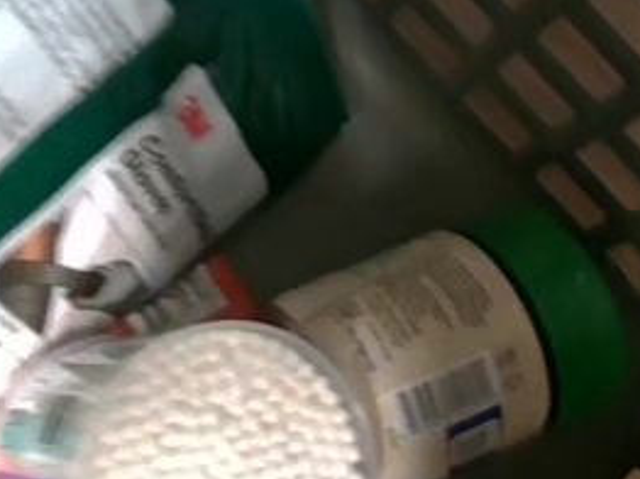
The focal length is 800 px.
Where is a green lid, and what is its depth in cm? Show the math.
Pixel: (548, 267)
Opposite edges: (508, 214), (608, 407)
Apparent size = sqrt((608 - 508)**2 + (407 - 214)**2) = 217 px
Real size ~ 6.2 cm
Distance from the camera = focal length * real size / apparent size = 800 * 6.2 / 217 = 22.9 cm
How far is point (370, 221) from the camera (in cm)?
28.2
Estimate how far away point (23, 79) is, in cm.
19.2
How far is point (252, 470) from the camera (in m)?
0.175
